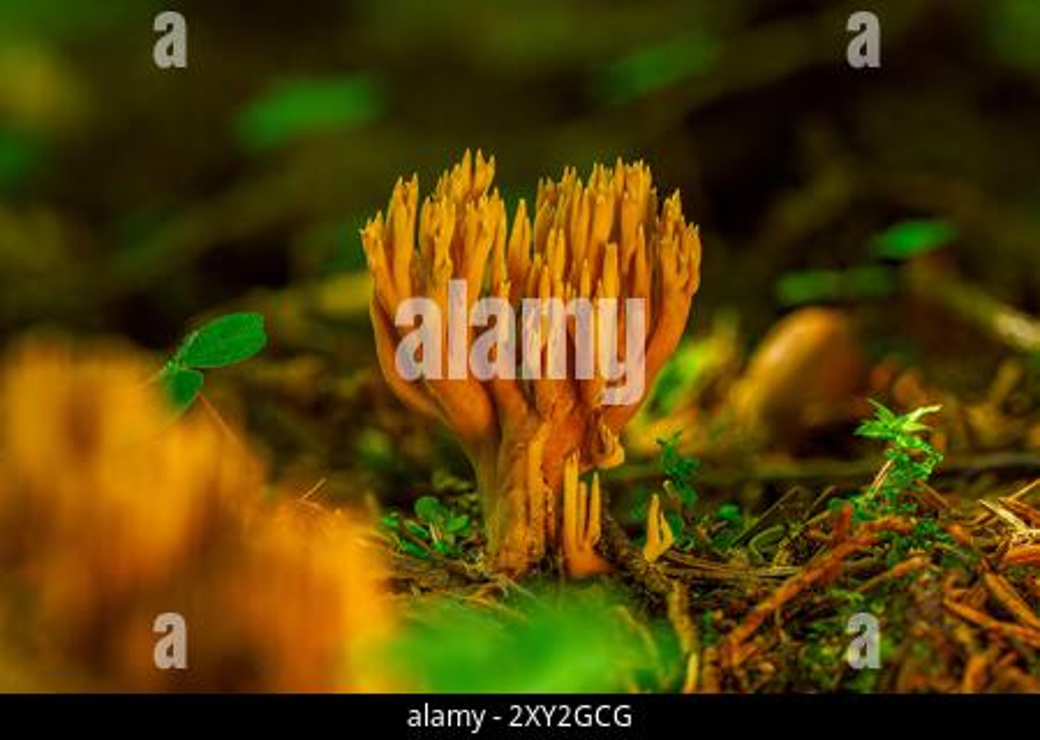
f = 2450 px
Query: Say how far the small green sprout at (x=902, y=449) is from the coral fungus at (x=516, y=269). Measure in m. Number only.
Result: 0.089
Query: Let me know the depth of the spot at (x=502, y=380). Measure in m. Number only.
Result: 0.446
Query: What's the distance from my viewpoint to the green leaf at (x=223, y=341), in m? Number only.
Result: 0.488
Query: What's the straight distance from the spot at (x=502, y=380) over to the green leaf at (x=223, y=341), in m? Number only.
Result: 0.070
Query: How far into the scene is the spot at (x=306, y=558), counting from the camera, in m? Number only.
Result: 0.394
Query: What distance separates the small green sprout at (x=902, y=449) from the camera, in m? Number only.
Result: 0.480
Query: Need depth of the coral fungus at (x=516, y=269) from the camera. Measure in m. Number only.
Result: 0.447
